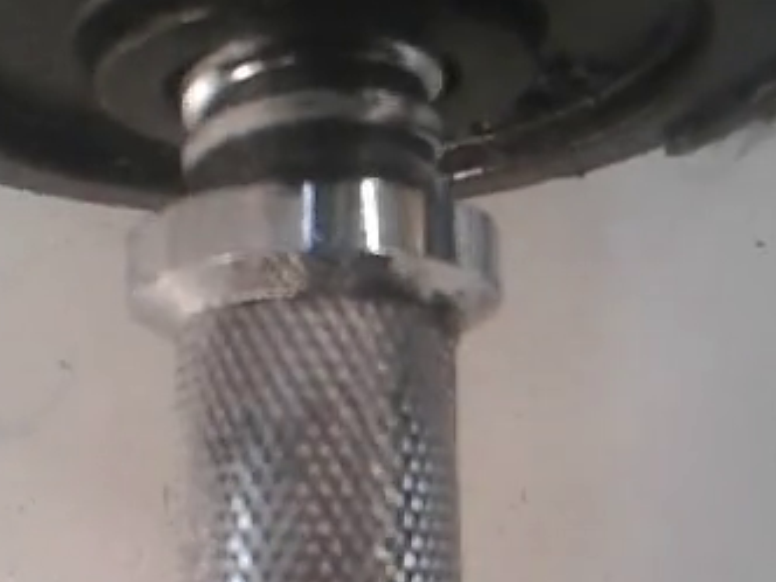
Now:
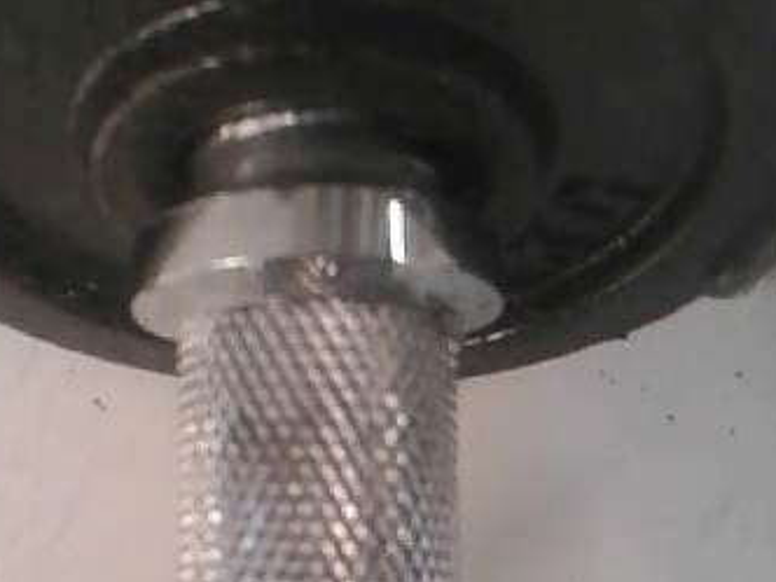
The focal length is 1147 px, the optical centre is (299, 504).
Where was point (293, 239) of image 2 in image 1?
moved
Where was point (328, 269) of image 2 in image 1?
moved
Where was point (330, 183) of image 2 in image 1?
moved
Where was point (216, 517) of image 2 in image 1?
moved
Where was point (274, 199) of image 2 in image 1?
moved
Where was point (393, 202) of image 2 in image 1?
moved
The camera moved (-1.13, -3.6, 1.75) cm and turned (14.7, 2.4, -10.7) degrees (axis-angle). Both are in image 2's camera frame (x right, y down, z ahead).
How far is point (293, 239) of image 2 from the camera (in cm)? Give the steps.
Same point in image 1: it moved, so can't triangulate
Estimated depth ≈ 8.1 cm
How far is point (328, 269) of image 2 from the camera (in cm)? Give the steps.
Same point in image 1: it moved, so can't triangulate
Estimated depth ≈ 8.2 cm
